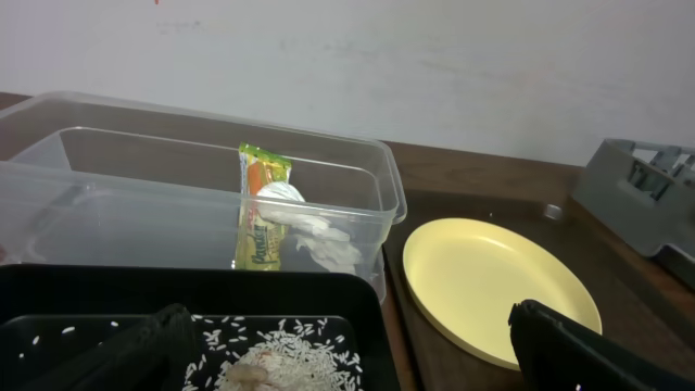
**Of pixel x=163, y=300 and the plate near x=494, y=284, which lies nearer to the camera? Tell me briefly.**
Pixel x=163, y=300, by the look of it.

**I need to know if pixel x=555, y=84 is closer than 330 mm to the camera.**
Nope.

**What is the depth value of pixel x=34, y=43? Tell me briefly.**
490 mm or so.

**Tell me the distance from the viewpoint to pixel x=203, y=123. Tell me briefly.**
Estimated at 342 mm.

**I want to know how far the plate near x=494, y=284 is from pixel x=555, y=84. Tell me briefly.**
About 424 mm, straight-line.

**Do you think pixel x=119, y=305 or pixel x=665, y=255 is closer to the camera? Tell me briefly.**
The nearer one is pixel x=119, y=305.

